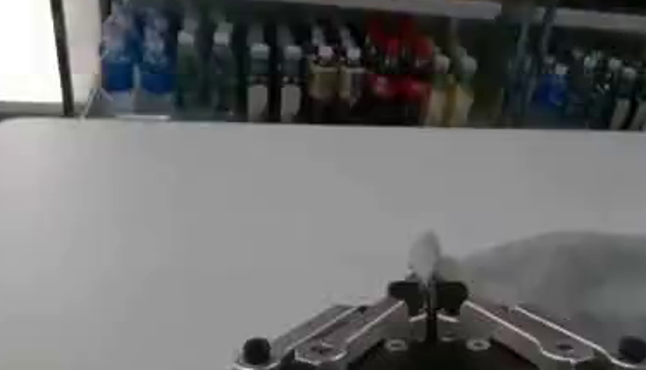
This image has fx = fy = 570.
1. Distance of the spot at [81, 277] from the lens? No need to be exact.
1 foot
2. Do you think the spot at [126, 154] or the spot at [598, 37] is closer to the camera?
the spot at [126, 154]
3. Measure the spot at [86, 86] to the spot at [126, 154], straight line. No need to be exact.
3 feet
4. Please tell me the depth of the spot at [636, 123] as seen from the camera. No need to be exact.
5 feet
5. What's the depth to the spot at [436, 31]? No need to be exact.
5 feet
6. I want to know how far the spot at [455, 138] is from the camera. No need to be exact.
2 feet
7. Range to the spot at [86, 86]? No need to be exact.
4 feet
